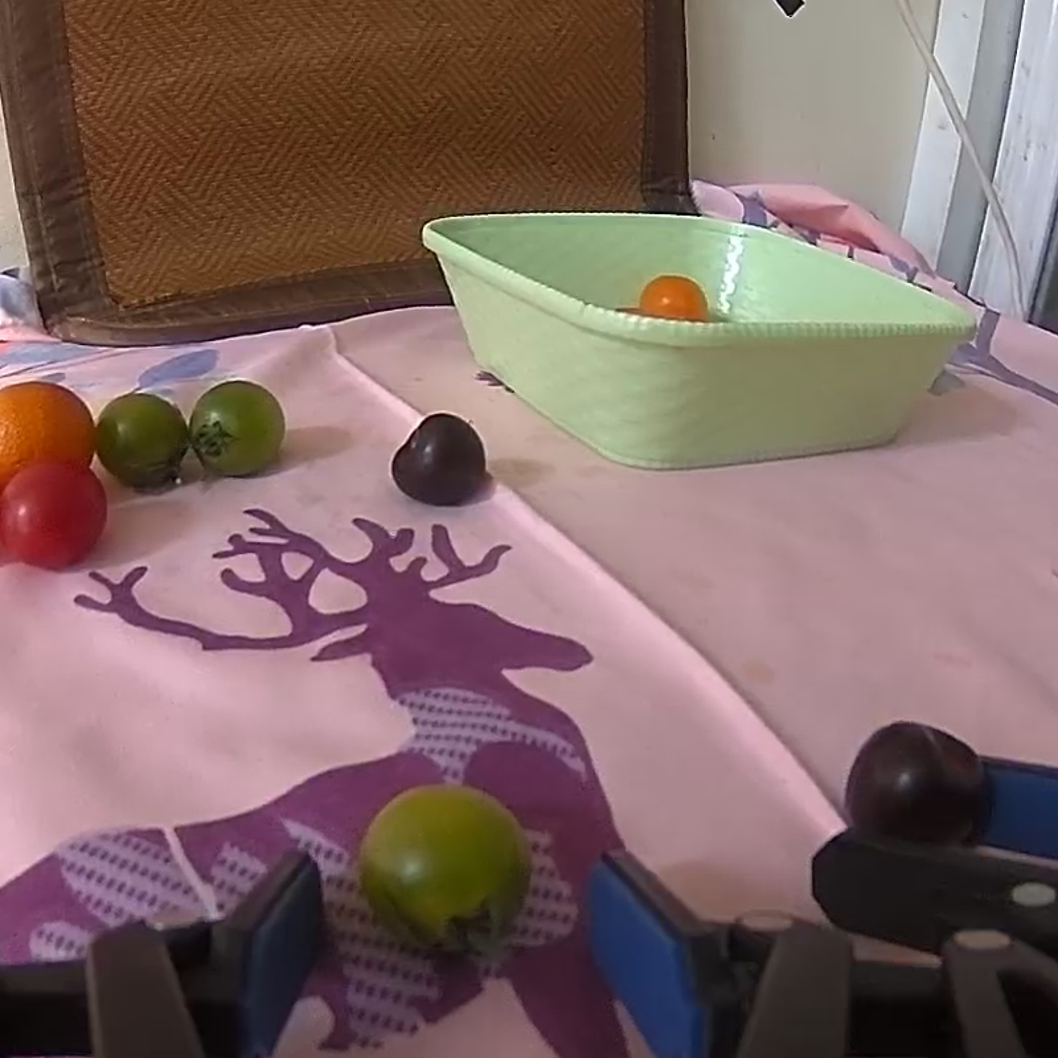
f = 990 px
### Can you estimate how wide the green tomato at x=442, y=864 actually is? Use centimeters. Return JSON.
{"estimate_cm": 2.7}

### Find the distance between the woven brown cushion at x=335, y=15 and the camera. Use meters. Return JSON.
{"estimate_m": 0.425}

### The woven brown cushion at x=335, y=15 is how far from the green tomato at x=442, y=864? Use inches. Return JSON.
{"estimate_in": 18.0}

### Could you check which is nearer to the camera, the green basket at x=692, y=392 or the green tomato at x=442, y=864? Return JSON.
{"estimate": "green tomato"}

